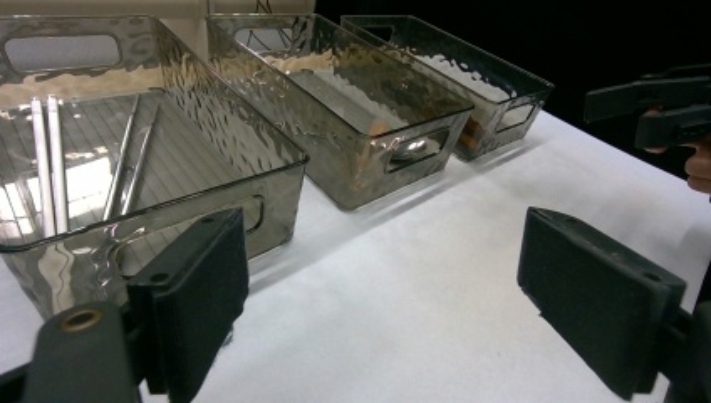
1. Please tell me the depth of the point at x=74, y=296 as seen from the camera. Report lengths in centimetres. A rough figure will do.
about 17 cm
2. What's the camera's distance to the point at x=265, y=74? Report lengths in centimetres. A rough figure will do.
about 33 cm
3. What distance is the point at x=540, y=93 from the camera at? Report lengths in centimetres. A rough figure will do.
about 44 cm
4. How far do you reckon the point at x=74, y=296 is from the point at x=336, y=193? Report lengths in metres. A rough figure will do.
about 0.19 m
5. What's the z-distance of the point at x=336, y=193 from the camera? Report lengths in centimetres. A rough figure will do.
about 31 cm
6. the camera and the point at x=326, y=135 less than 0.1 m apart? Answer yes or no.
no
